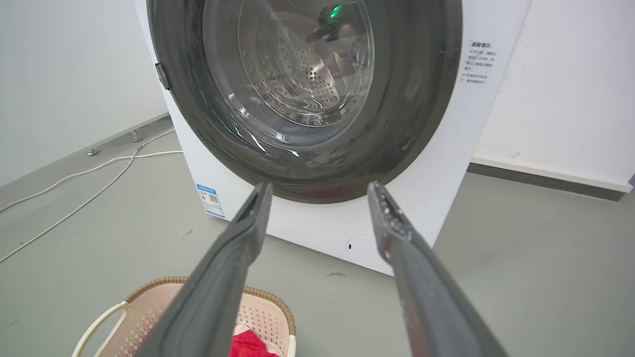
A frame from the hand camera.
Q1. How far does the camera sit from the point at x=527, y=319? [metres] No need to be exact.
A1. 0.52m

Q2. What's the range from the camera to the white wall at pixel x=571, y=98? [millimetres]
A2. 733mm

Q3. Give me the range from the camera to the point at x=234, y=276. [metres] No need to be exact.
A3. 0.07m

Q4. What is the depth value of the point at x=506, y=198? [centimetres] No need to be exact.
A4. 86cm

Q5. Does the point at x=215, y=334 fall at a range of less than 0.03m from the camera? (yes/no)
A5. no

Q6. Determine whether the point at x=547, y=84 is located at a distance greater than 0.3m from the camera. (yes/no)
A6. yes

